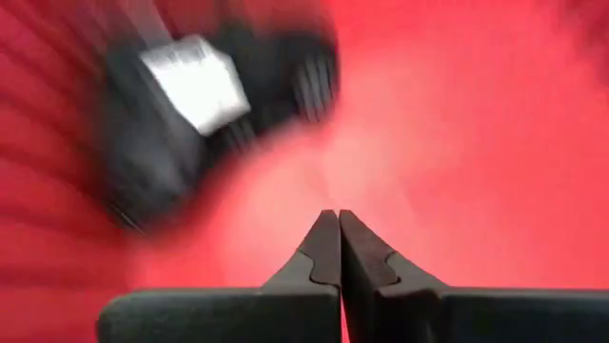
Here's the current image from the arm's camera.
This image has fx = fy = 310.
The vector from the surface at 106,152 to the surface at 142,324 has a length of 19.0 cm.
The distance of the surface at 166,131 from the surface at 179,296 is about 17.8 cm.
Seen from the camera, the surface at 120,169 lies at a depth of 18.7 cm.
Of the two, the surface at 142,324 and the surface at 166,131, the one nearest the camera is the surface at 142,324.
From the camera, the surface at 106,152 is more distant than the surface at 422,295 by 14.7 cm.
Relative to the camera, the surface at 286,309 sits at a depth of 3.4 cm.
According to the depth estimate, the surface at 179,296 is 3.4 cm from the camera.
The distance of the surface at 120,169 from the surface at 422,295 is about 19.5 cm.
